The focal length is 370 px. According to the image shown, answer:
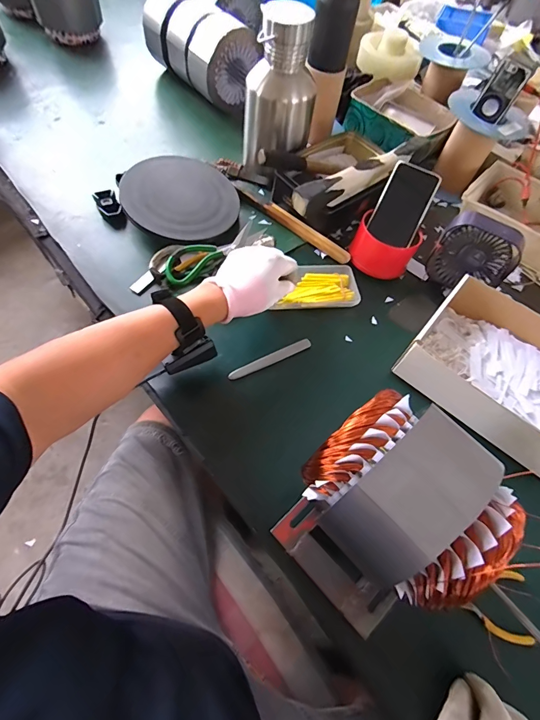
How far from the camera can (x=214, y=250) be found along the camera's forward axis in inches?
23.73

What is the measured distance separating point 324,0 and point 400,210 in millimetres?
392

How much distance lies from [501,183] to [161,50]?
799 millimetres

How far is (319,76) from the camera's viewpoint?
0.742 m

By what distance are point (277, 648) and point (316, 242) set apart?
65.2 cm

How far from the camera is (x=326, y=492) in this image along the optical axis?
335 millimetres

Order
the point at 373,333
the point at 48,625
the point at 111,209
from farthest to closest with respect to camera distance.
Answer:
the point at 111,209
the point at 373,333
the point at 48,625

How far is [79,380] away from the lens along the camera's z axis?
1.183ft

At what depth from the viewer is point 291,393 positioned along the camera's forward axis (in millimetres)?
515

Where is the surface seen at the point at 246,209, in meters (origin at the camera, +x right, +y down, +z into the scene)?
(-0.043, -0.276, 0.686)

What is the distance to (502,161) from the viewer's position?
0.760m

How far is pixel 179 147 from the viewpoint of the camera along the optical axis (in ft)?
2.689

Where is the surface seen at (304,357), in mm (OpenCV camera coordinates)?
(51, -3, 549)

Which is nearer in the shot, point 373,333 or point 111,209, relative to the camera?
point 373,333

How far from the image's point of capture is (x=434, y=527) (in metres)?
0.263

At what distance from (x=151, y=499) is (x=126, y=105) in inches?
33.63

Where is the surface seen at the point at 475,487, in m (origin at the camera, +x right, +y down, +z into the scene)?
(0.146, 0.091, 0.267)

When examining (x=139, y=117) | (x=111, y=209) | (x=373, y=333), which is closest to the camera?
(x=373, y=333)

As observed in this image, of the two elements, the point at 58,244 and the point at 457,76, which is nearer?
the point at 58,244

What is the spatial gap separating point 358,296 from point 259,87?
1.319 ft

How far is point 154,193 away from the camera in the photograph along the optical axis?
638 millimetres

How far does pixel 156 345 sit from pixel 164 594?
1.102 ft

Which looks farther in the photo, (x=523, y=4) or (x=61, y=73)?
(x=523, y=4)
